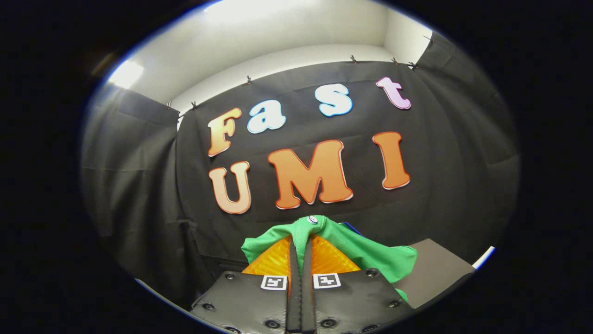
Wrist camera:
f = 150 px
I need to know which of the spot at pixel (334,258) and the spot at pixel (413,121) is farther from the camera.
=> spot at pixel (413,121)
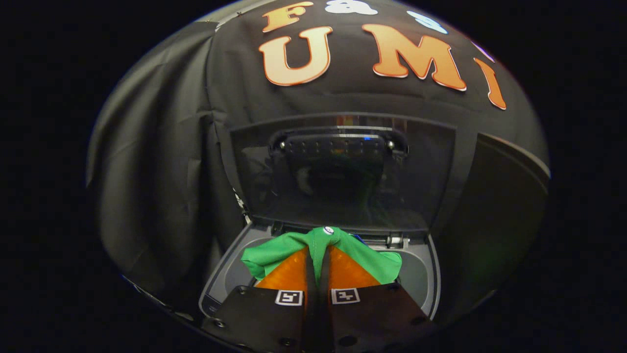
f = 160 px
I need to know which of the spot at pixel (225,115) and the washing machine at (230,275) is farther from the camera.
=> spot at pixel (225,115)
